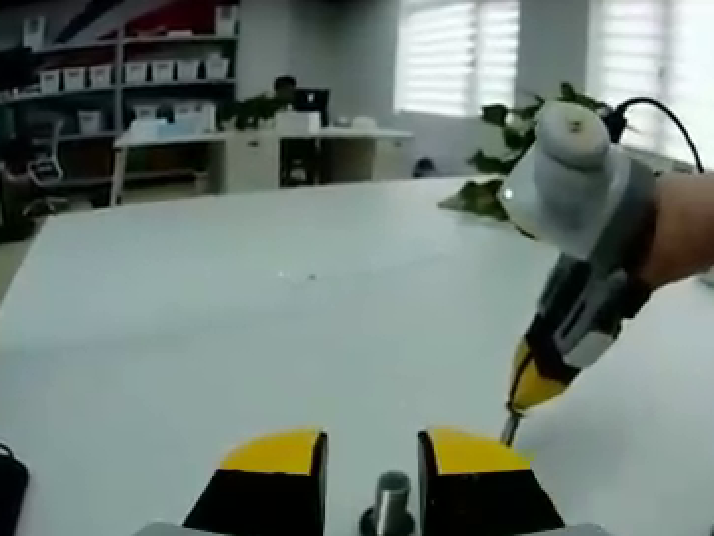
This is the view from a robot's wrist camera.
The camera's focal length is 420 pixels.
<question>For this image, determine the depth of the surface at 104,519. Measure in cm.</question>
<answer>22.4 cm.</answer>
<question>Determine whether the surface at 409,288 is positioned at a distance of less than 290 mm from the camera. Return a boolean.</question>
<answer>False</answer>
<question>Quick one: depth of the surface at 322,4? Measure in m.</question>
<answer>5.420 m.</answer>
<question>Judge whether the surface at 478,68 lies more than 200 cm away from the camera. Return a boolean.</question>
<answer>True</answer>
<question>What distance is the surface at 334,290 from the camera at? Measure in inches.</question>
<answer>23.9 in.</answer>
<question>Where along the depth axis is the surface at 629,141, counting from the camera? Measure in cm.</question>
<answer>214.3 cm.</answer>
